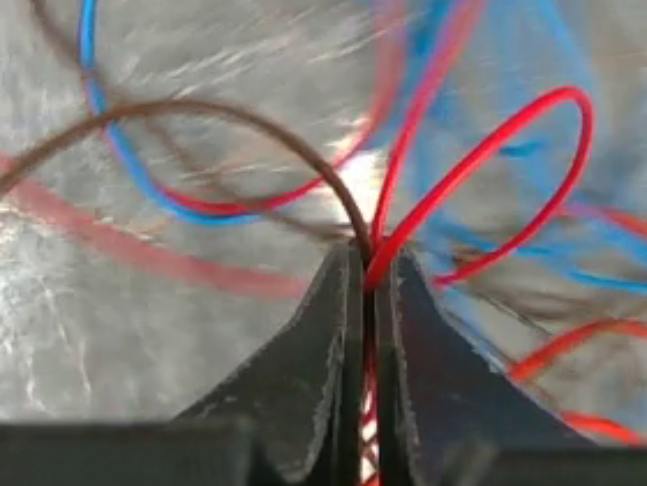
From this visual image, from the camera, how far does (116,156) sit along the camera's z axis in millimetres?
207

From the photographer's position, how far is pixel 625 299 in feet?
0.797

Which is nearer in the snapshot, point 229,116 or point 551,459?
point 551,459

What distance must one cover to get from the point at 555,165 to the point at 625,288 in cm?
4.1

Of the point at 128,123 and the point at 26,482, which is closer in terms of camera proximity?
the point at 26,482

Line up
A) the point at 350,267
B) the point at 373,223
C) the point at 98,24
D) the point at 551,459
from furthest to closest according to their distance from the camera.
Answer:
the point at 373,223, the point at 98,24, the point at 350,267, the point at 551,459

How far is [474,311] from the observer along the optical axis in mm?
233

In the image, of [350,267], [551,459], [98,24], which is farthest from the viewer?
[98,24]

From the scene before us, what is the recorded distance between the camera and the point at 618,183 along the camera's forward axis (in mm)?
235

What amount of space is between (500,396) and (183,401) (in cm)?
14.9

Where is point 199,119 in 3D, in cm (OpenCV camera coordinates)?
(-2.8, -2.9, 20.9)

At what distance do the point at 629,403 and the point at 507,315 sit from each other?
0.047 m

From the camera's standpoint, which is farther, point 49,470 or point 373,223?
point 373,223

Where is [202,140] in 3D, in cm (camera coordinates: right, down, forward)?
(-2.8, -2.4, 21.0)

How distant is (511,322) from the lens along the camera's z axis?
0.776ft

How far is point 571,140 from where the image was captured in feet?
0.753

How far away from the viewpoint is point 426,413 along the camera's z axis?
8.1 centimetres

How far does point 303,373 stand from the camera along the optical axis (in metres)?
0.093

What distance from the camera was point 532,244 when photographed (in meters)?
0.233

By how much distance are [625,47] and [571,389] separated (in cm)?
9.2

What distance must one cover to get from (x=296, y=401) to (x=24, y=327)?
14.3 centimetres

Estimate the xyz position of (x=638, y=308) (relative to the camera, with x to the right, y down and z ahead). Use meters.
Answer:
(0.086, 0.018, 0.245)

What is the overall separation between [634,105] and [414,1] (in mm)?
66
